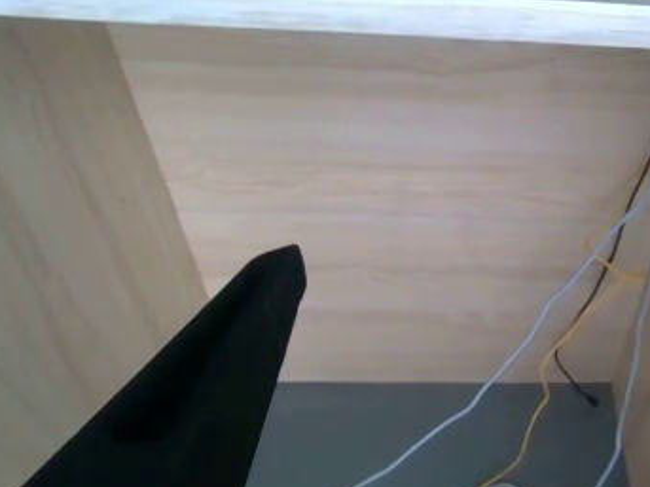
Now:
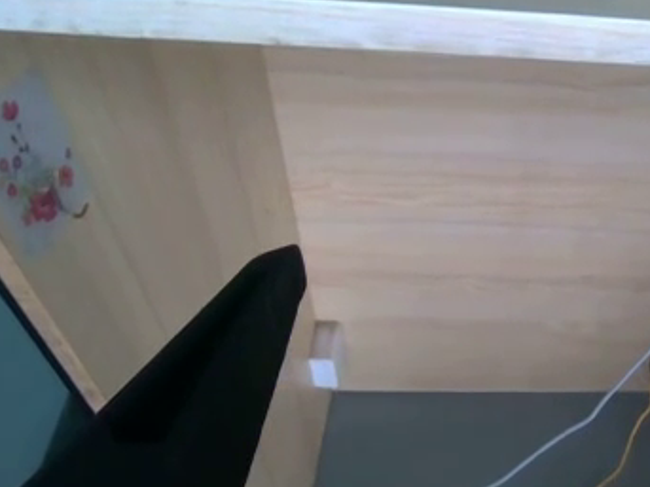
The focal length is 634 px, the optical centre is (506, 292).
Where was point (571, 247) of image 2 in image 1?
[455, 235]
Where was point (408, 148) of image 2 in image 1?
[273, 135]
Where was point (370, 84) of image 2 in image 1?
[223, 71]
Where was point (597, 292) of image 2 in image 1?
[491, 281]
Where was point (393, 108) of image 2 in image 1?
[250, 95]
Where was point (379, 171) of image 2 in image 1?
[249, 158]
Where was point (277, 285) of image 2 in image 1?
on the gripper
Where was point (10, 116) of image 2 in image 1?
out of view
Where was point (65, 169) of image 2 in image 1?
out of view
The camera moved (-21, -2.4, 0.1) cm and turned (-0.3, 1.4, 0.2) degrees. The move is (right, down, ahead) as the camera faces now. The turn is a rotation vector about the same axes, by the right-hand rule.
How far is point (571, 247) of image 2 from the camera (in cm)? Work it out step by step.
Match in image 1: (455, 235)
Lens distortion: small
With the camera's turn undone = (455, 235) rotated by (0.3, -1.4, -0.2) degrees = (439, 232)
Parallax in x = 439 - 571 = -132 px
Pixels from centre = 439 - 506 = -67 px
Depth = (focal length × move right - pixels from centre × move ahead) / parallax = (634 × (-21) - (-67) × 0.1) / (-132) = (-13314 - (-6.7)) / (-132) = -13307.3 / (-132) = 100.8 cm
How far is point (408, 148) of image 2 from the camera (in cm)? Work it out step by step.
Match in image 1: (273, 135)
Lens distortion: small
With the camera's turn undone = (273, 135) rotated by (0.3, -1.4, -0.2) degrees = (254, 131)
Parallax in x = 254 - 408 = -154 px
Pixels from centre = 254 - 506 = -252 px
Depth = (focal length × move right - pixels from centre × move ahead) / parallax = (634 × (-21) - (-252) × 0.1) / (-154) = (-13314 - (-25.2)) / (-154) = -13288.8 / (-154) = 86.3 cm
